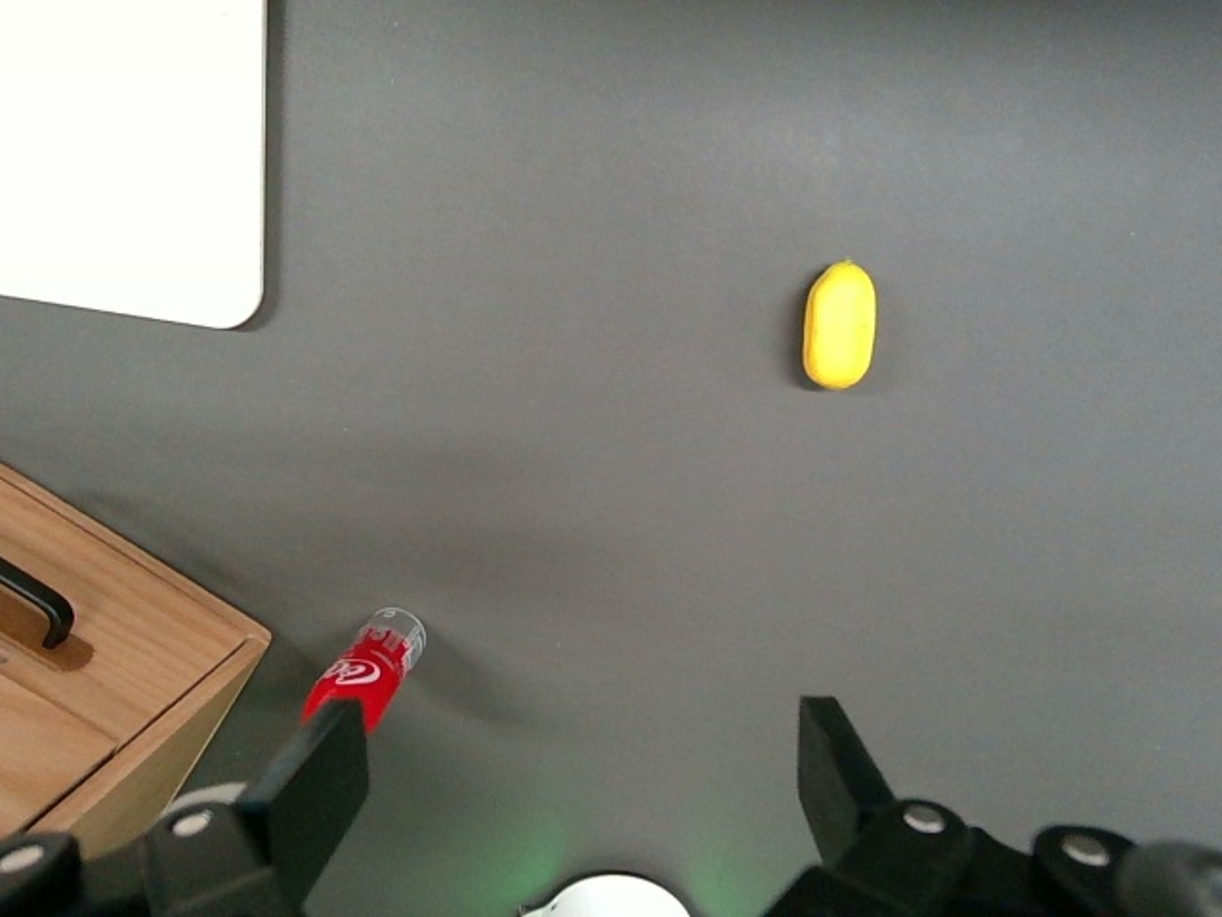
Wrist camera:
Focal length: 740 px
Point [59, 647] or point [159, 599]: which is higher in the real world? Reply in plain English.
Of point [59, 647] and point [159, 599], point [59, 647] is higher.
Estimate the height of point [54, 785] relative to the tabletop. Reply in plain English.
Relative to the tabletop, the height of point [54, 785] is 211 mm.
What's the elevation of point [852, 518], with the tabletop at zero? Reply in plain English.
Relative to the tabletop, the height of point [852, 518] is 0 mm.
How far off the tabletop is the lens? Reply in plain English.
The lens's height over the tabletop is 548 mm.
